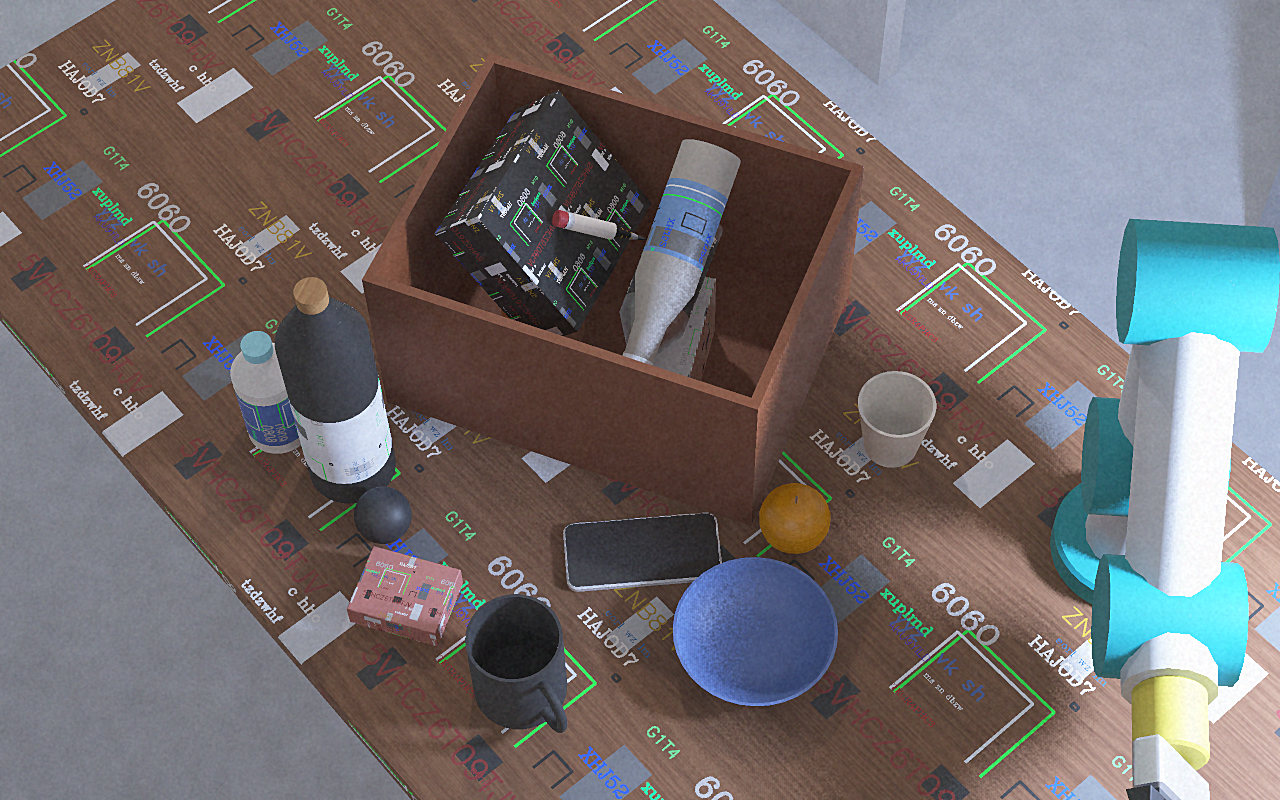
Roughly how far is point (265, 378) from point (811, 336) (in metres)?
0.54

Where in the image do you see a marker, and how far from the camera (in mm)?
(591,226), 2205 mm

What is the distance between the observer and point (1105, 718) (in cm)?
213.2

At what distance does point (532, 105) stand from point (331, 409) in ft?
1.26

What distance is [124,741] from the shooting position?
3056 mm

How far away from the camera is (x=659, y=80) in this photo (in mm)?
2551

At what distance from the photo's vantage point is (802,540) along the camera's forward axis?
2186 millimetres

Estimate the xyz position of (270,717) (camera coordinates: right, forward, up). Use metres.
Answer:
(-0.502, 3.072, -0.432)

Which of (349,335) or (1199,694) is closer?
(1199,694)

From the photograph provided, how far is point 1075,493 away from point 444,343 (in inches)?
25.01

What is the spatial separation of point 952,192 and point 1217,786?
1587 millimetres

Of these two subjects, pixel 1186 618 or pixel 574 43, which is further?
pixel 574 43

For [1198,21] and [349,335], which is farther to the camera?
[1198,21]

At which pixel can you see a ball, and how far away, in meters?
(382, 515), 2.198 meters

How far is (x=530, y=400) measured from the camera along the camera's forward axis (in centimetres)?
221.0

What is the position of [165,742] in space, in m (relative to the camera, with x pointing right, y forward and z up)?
(-0.642, 3.055, -0.463)

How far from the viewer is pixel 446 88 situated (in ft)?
8.37

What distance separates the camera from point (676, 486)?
2.24 metres

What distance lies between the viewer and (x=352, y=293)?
2402mm
